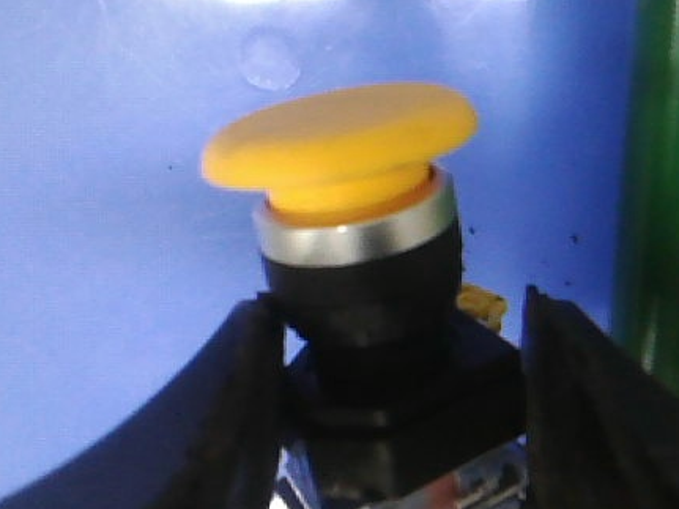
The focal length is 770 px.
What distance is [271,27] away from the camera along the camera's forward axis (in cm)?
19.4

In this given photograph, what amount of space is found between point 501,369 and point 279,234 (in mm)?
40

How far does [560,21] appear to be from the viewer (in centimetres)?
18.5

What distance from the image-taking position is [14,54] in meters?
0.201

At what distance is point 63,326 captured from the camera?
23.0 cm

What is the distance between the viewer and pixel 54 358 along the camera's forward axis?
0.770 feet

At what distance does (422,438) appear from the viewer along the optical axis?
113 mm

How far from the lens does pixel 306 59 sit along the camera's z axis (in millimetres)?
197

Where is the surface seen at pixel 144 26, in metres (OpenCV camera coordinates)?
(-0.049, -0.058, 0.196)

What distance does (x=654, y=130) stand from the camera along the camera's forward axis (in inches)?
5.48

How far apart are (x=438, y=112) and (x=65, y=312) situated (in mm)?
153

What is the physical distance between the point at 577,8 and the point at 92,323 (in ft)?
0.519

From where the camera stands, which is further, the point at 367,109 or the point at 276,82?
the point at 276,82

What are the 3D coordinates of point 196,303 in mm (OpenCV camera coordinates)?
(-40, 13, 226)

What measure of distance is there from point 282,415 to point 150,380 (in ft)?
0.405

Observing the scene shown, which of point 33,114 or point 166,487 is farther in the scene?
point 33,114

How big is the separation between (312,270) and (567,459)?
0.137 ft

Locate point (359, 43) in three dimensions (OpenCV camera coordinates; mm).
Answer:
(5, -54, 194)

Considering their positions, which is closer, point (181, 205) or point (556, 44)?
point (556, 44)

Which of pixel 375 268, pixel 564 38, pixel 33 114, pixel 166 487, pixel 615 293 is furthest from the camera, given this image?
pixel 33 114

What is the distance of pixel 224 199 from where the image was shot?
0.702ft

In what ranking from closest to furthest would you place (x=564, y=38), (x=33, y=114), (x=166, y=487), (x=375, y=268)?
(x=166, y=487), (x=375, y=268), (x=564, y=38), (x=33, y=114)

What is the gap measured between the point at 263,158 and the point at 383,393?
0.124 feet
